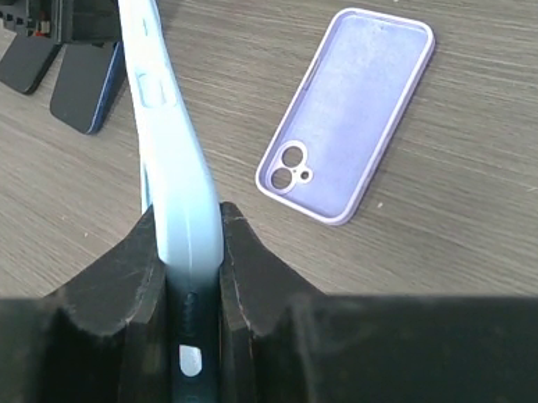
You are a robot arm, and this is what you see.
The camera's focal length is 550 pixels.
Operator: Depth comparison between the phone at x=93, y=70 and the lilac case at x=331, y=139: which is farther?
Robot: The phone
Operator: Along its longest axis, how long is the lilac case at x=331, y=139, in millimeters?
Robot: 151 mm
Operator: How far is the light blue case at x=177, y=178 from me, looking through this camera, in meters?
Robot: 0.102 m
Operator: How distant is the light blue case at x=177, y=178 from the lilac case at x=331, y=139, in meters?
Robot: 0.293 m
